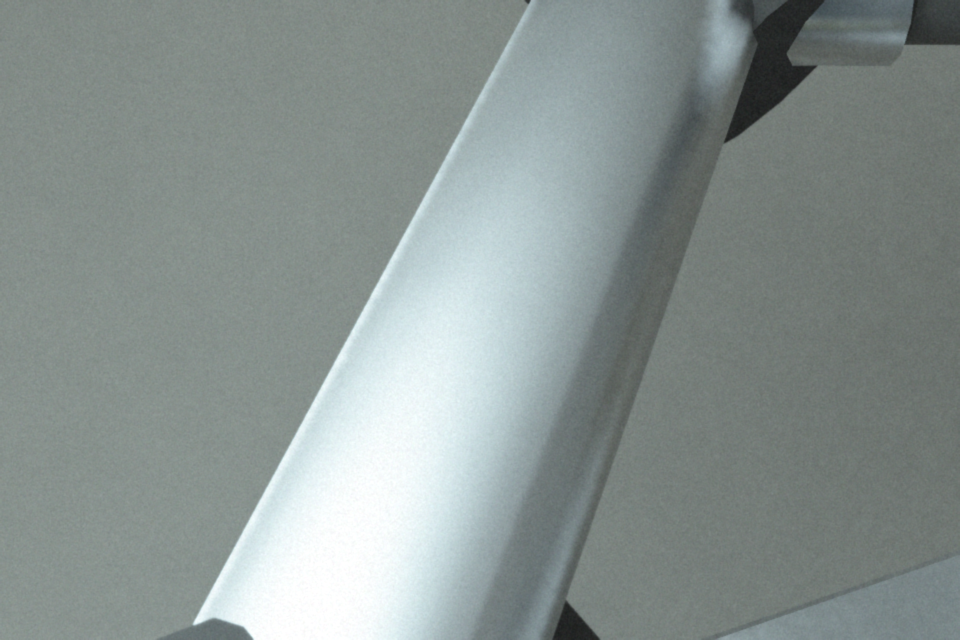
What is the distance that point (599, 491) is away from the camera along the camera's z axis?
1.765 ft

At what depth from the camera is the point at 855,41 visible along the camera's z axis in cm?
75.9

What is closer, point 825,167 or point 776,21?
point 776,21

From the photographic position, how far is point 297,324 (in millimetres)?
1502

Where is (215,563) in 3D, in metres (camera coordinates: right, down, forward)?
(-0.158, 0.145, 1.449)

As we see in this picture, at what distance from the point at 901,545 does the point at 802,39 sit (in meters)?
0.750

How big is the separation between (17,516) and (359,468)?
100.9cm

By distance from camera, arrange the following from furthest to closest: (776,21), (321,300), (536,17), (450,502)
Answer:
(321,300)
(776,21)
(536,17)
(450,502)

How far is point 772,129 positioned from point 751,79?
0.802 meters

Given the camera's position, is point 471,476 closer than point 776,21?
Yes

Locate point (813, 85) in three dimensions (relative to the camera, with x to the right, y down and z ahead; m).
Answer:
(0.214, -0.151, 1.563)

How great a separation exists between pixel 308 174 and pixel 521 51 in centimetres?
89.0

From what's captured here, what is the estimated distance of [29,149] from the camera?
1.541m

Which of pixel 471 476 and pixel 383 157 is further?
pixel 383 157

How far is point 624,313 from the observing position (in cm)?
56.6

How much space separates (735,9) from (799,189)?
0.844 m

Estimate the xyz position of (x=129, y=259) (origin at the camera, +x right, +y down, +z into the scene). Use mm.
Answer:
(-218, -38, 1516)

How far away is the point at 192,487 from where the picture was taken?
1465 mm

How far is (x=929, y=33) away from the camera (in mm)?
767

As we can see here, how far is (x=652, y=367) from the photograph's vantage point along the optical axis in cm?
149.5

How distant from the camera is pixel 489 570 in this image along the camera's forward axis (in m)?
0.472

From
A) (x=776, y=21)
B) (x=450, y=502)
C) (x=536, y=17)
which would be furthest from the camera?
(x=776, y=21)

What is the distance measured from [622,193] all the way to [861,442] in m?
0.914
